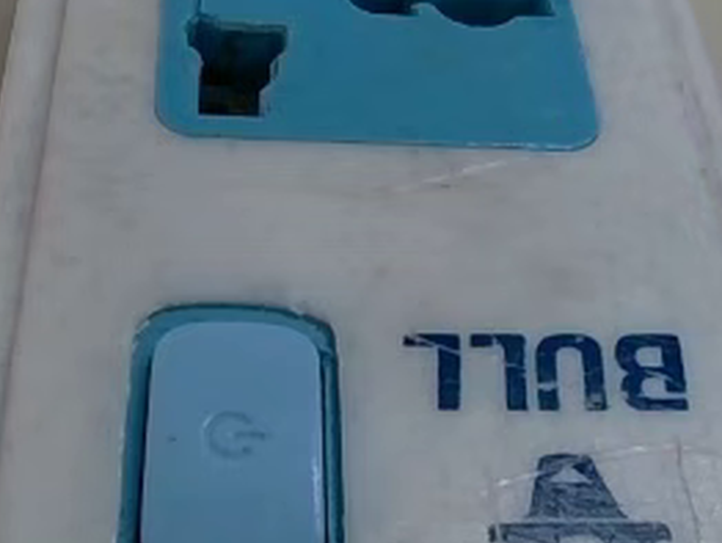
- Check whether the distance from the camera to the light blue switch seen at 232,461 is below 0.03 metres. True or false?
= False
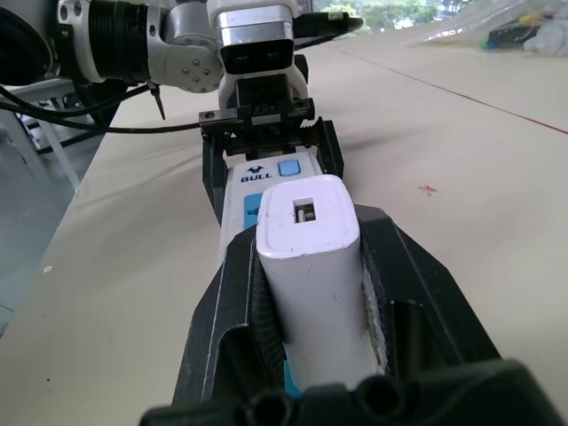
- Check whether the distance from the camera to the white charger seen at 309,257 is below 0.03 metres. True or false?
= False
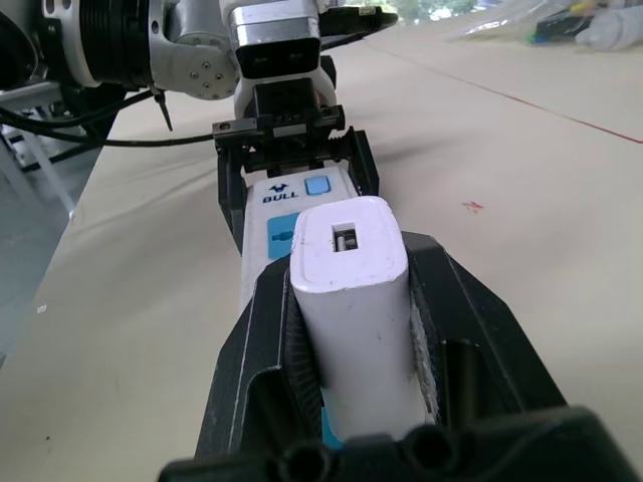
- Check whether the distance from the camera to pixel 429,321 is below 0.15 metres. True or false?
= True
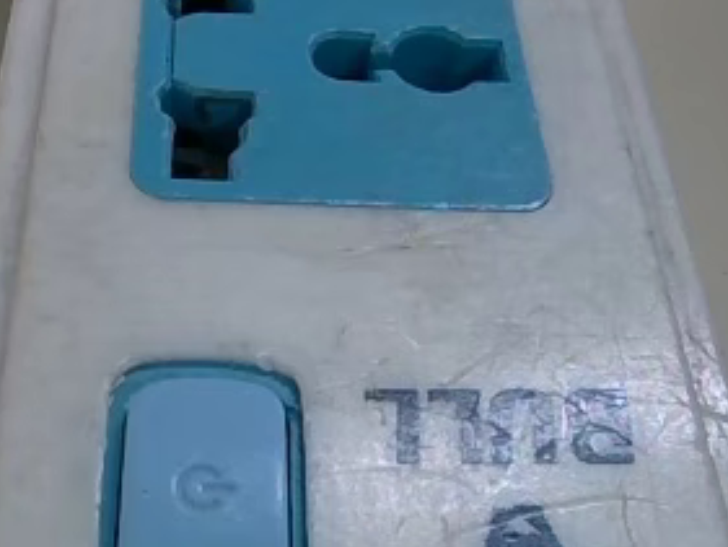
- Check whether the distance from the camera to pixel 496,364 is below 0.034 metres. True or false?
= False
